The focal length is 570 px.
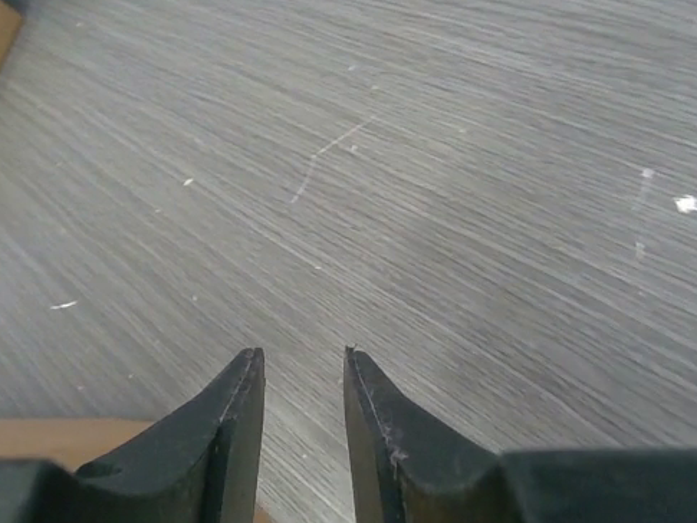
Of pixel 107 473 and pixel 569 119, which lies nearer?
pixel 107 473

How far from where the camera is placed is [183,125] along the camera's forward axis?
1.189 feet

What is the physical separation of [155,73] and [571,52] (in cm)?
26.5

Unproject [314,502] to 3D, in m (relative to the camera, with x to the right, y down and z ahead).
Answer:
(-0.016, 0.114, 0.261)

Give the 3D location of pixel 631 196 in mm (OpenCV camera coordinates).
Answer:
(116, -27, 242)

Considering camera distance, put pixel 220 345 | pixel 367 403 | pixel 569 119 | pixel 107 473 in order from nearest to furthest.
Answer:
pixel 107 473 < pixel 367 403 < pixel 569 119 < pixel 220 345

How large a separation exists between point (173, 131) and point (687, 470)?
14.56 inches

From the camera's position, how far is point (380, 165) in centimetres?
29.5

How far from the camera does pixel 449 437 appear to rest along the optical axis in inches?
3.42

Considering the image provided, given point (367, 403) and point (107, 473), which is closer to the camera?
point (107, 473)

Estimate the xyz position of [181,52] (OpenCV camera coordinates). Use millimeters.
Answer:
(-113, -142, 381)

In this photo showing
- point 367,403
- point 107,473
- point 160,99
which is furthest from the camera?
point 160,99

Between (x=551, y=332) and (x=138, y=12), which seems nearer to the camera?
(x=551, y=332)

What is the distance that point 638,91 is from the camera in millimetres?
253

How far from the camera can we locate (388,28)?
1.035 feet

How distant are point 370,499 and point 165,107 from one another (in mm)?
345

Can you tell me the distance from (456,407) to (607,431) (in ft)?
0.194

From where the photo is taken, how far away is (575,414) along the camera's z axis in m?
0.228

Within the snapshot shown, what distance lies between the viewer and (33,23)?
0.469m

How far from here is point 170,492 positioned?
53 mm

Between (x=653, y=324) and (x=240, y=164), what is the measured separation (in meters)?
0.227

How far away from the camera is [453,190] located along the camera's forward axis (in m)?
0.275

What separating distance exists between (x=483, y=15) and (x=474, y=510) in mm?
295
